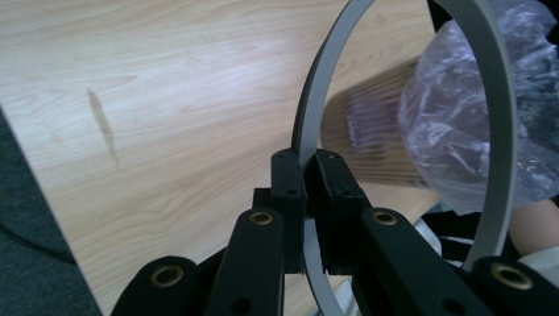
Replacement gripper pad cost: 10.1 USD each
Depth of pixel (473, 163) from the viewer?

25.3 centimeters

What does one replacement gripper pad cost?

10.1 USD

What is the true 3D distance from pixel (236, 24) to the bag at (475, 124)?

32.7 centimeters

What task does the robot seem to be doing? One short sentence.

It seems to be holding a grey ring-shaped object above a table, perhaps to move or place it.

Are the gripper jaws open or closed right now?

Closed, or nearly so

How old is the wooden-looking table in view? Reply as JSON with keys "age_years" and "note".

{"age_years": null, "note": "can't tell the table's age from a photo"}

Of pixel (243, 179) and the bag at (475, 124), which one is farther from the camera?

pixel (243, 179)

